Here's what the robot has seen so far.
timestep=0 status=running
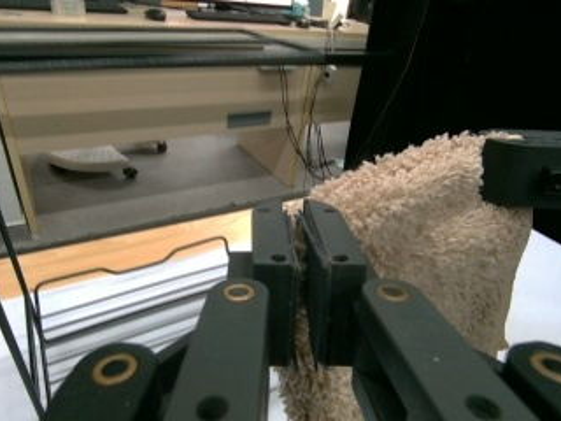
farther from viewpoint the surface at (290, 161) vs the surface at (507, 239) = The surface at (290, 161)
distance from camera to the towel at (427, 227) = 0.146 meters
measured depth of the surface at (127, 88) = 1.302 meters
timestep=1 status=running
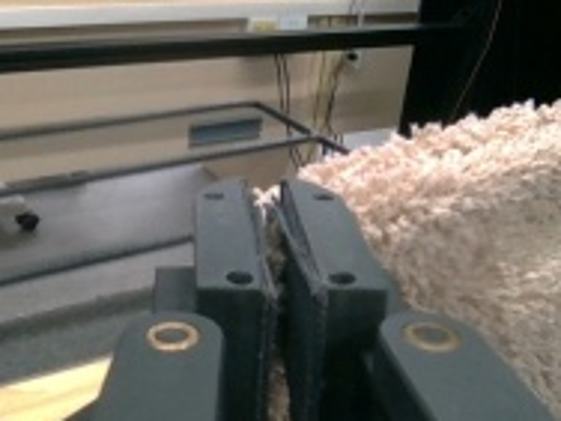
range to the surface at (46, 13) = 1.225 meters
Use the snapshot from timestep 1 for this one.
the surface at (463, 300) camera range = 0.144 meters
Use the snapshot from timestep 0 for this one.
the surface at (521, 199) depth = 0.144 meters
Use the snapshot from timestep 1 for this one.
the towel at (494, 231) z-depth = 0.144 meters
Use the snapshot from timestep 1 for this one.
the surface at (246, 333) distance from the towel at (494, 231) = 0.081 meters
